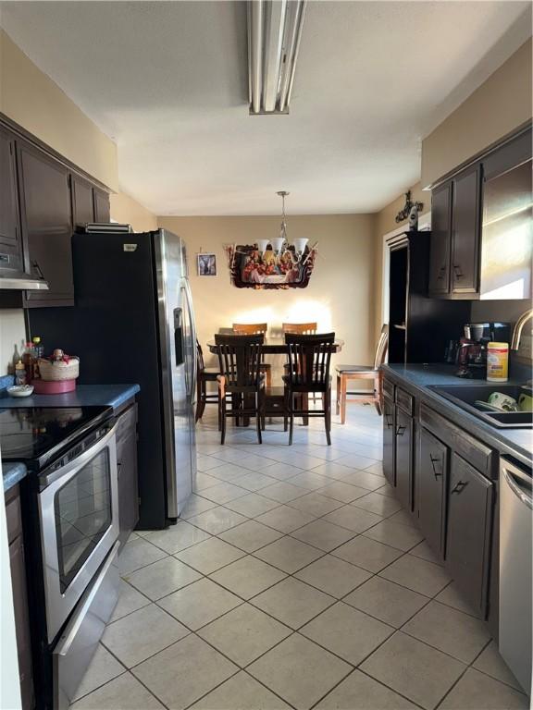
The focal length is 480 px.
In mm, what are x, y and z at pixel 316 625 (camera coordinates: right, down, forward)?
(210, 1127, 1999)

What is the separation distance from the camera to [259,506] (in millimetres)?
3150

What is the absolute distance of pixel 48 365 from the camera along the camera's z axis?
2477 mm

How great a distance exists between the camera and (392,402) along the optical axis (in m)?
3.12

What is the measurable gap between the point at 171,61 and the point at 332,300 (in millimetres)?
4426

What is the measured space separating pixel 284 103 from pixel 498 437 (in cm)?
208

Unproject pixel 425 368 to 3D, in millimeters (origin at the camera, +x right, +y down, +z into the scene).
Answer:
(1053, 89, 3186)

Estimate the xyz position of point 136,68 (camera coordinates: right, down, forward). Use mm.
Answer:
(-633, -1395, 2338)

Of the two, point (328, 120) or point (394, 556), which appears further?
point (328, 120)

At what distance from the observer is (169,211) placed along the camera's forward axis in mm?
6094

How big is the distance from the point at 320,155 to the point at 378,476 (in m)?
2.53

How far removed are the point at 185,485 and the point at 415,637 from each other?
1.62 m

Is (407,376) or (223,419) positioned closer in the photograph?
(407,376)

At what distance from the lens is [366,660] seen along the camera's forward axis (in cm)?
180

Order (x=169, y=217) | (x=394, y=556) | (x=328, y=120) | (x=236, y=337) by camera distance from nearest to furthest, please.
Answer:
(x=394, y=556) < (x=328, y=120) < (x=236, y=337) < (x=169, y=217)

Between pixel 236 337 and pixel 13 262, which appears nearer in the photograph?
pixel 13 262

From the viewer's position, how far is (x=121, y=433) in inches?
95.7

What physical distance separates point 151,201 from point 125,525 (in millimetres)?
3997

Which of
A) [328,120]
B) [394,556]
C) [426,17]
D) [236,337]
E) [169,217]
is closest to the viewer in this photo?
[426,17]

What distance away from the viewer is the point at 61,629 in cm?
159

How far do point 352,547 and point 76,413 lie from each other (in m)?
1.61

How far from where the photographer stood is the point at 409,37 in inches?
82.0

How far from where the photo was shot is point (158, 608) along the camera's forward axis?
2.12m
